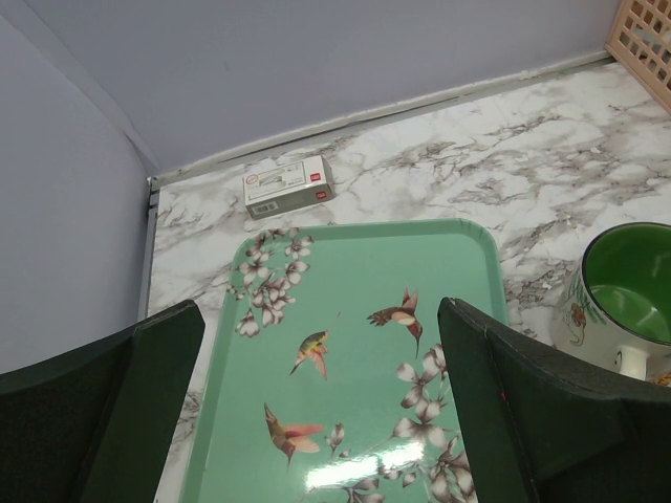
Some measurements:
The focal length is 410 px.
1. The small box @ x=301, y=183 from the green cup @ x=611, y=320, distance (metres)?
0.365 metres
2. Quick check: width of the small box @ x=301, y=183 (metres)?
0.060 metres
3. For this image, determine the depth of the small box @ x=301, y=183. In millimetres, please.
524 millimetres
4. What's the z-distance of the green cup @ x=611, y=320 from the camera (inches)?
11.3 inches
